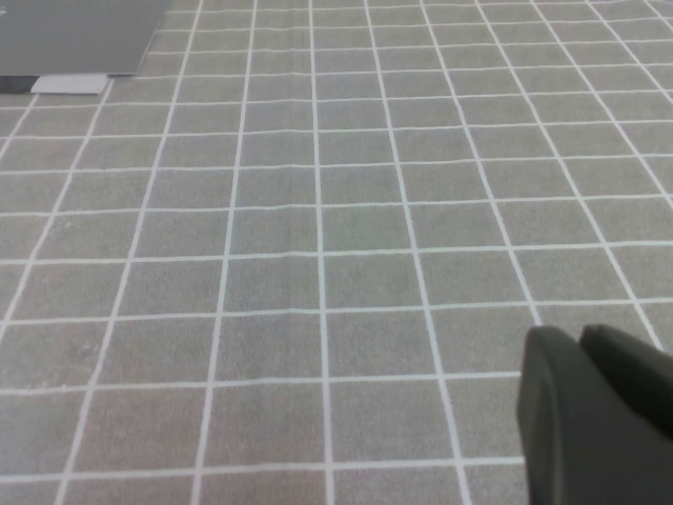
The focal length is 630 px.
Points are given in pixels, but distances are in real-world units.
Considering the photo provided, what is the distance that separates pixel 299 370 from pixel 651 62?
0.386 m

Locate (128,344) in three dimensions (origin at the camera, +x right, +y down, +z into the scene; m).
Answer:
(-0.091, 0.039, 0.292)

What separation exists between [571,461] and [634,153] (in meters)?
0.371

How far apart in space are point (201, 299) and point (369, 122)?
190 mm

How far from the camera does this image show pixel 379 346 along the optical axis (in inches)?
11.30

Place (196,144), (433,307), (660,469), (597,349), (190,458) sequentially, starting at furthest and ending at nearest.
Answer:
(196,144), (433,307), (190,458), (597,349), (660,469)

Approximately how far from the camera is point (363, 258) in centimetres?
33.3

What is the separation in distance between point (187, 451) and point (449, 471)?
0.329 feet

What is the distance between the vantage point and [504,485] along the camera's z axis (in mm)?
234

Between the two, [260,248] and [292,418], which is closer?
[292,418]

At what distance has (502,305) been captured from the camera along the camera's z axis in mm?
304

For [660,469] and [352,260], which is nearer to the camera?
[660,469]

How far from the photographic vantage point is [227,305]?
0.309 metres

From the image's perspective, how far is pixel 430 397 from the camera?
26.5 centimetres

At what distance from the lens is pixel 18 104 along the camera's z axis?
0.464 metres

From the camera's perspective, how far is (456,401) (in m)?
0.263

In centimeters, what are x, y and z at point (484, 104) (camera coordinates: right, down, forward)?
(10.9, -10.8, 44.6)

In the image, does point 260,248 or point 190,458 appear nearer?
point 190,458

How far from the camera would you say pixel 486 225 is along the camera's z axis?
350 mm

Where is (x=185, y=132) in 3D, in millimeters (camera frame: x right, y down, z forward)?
(-96, -86, 430)

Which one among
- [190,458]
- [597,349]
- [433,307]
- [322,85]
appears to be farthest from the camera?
[322,85]

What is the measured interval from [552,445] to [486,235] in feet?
0.882

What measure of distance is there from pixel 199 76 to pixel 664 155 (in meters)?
0.329
